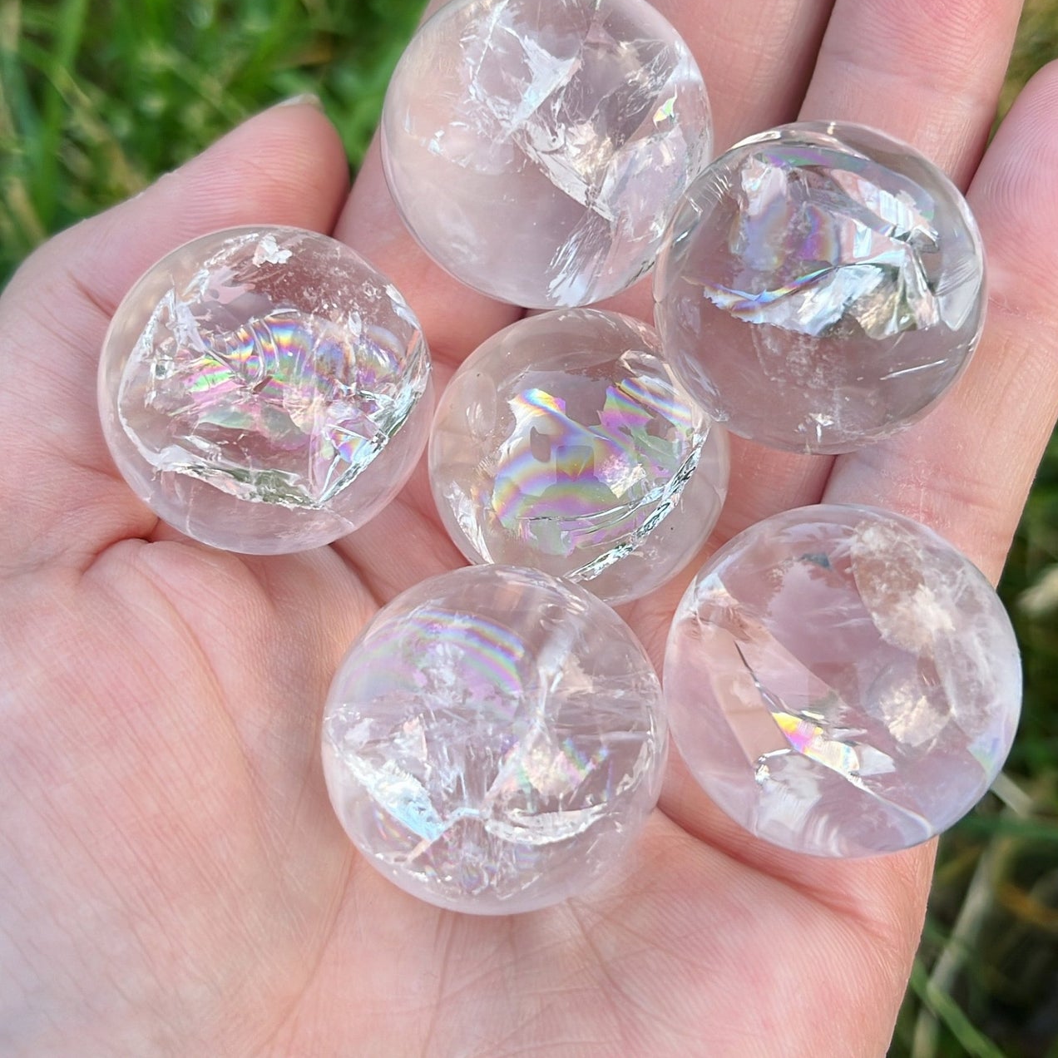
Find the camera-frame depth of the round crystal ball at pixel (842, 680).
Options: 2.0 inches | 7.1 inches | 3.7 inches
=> 7.1 inches
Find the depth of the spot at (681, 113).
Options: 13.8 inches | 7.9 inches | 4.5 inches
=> 7.9 inches
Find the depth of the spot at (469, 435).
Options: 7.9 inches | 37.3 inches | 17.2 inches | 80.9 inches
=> 7.9 inches
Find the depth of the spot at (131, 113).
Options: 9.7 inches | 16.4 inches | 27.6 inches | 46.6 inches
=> 9.7 inches
